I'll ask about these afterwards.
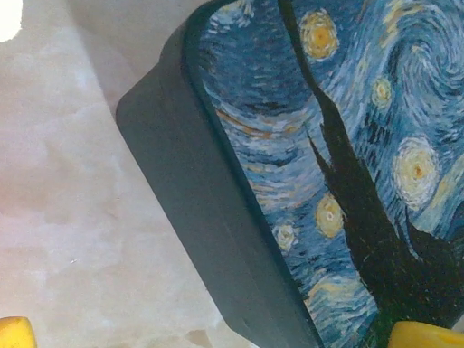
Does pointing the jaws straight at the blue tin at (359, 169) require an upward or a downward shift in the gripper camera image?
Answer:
Up.
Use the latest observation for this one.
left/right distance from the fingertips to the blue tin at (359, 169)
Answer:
Right: 42 millimetres.
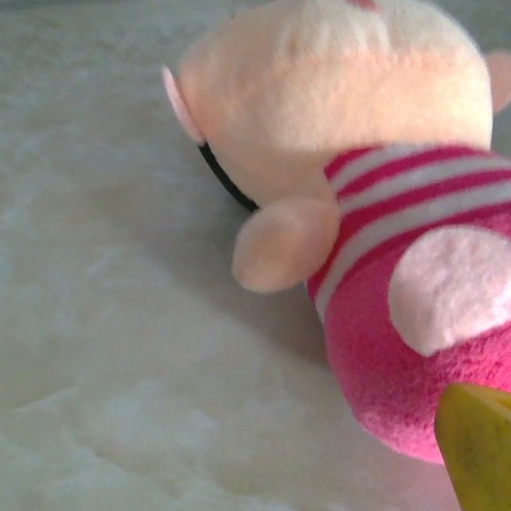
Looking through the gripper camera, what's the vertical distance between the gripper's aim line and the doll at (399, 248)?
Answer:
Up: 21 millimetres.
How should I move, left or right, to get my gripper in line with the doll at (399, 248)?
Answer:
Right.
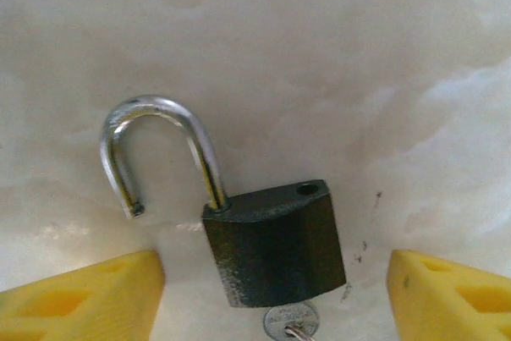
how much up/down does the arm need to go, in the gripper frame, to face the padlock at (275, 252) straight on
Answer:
Up: 14 millimetres.
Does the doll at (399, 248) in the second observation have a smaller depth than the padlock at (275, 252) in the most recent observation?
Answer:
No.
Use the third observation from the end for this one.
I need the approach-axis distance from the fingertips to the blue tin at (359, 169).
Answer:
Roughly 27 millimetres.
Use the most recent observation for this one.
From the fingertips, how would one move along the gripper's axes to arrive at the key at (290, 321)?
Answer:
Right: 6 millimetres / down: 23 millimetres / back: 0 millimetres.
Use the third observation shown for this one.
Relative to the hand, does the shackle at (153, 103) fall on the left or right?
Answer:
Left.
